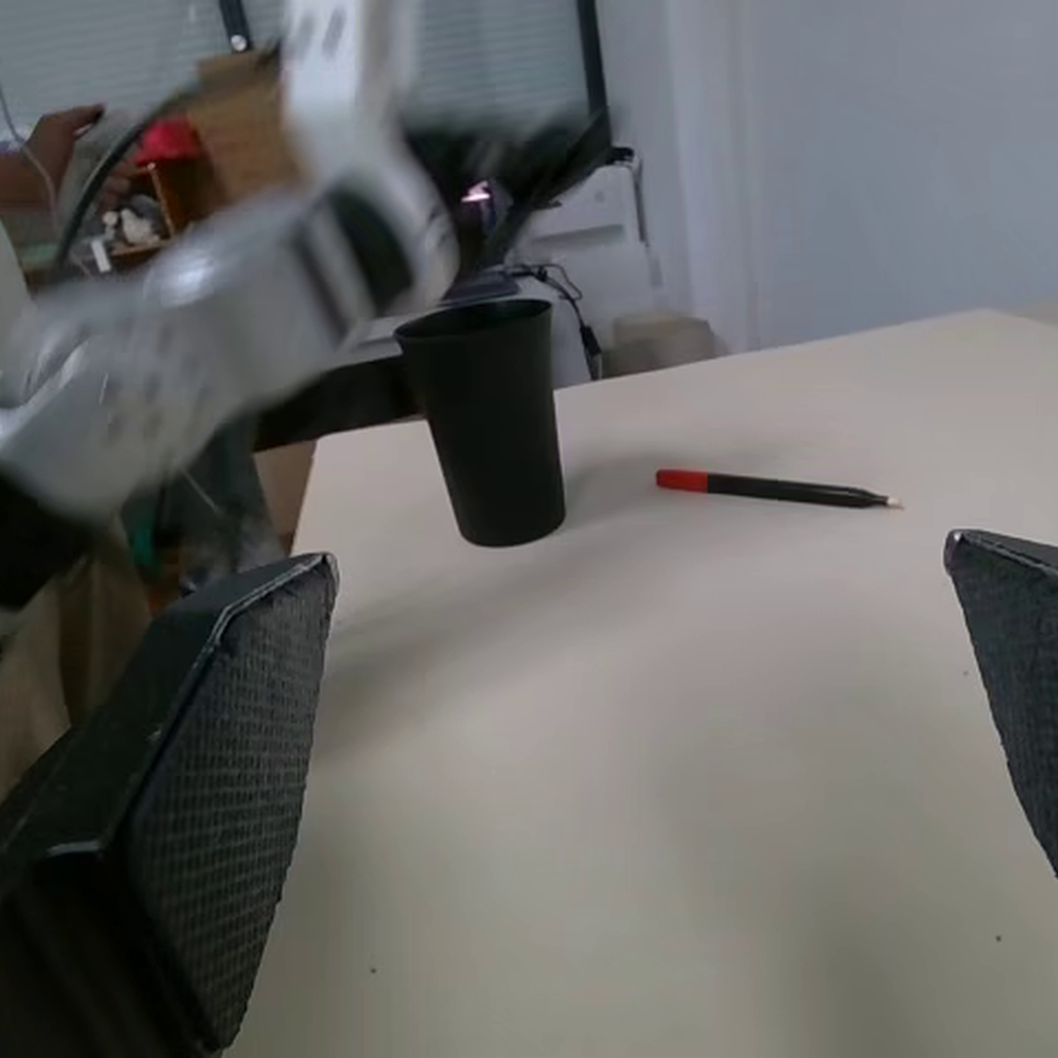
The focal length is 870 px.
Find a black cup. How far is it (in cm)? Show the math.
Position in the image: (514, 419)
Edges: (429, 428), (555, 420)
Span in pixels = sqrt((555 - 429)^2 + (428 - 420)^2) = 126 px
Real span: about 6.4 cm
Depth = focal length * real span / span in pixels = 870 * 6.4 / 126 = 44.2 cm
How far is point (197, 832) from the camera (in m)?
0.064
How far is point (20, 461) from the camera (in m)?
0.260
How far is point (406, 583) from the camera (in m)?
0.437
